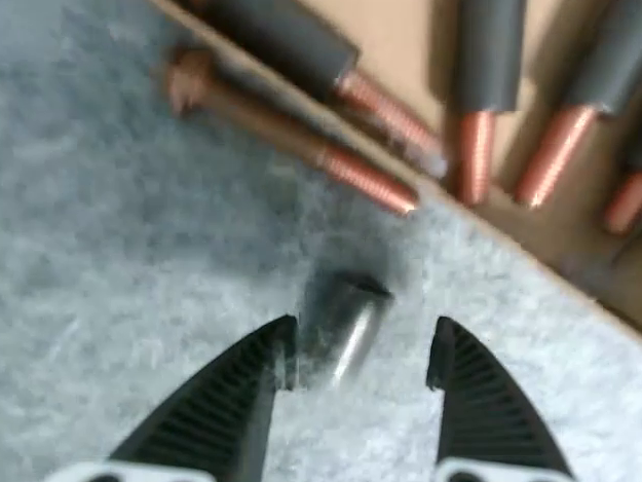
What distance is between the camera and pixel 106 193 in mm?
136

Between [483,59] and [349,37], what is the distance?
0.04 meters

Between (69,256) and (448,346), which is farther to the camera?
(69,256)

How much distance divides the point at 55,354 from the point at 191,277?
0.05m

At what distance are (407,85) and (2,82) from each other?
0.11 meters

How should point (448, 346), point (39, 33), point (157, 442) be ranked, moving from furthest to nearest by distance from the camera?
1. point (39, 33)
2. point (448, 346)
3. point (157, 442)

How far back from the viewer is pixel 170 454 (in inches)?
3.09

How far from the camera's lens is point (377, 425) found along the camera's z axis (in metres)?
0.15

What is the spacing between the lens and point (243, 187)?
135mm

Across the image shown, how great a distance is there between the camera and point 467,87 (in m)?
0.11

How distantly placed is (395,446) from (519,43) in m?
0.12

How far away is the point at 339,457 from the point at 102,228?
0.336 ft

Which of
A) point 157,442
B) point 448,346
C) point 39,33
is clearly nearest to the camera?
point 157,442

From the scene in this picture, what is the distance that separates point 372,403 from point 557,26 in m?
0.12

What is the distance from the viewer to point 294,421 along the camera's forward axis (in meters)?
0.15

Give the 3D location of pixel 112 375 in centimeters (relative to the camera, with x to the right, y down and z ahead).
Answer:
(-6.5, 4.2, 14.7)

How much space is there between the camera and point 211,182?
0.14 meters

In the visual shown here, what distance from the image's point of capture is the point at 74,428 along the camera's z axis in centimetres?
15.0

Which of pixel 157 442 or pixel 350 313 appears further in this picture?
pixel 350 313

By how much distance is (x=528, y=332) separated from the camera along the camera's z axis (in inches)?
5.52

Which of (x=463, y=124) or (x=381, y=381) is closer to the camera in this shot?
(x=463, y=124)

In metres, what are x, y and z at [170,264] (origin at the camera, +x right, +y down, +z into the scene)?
(-0.045, 0.007, 0.139)

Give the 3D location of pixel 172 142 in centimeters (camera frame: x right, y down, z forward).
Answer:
(-4.2, -2.8, 13.3)
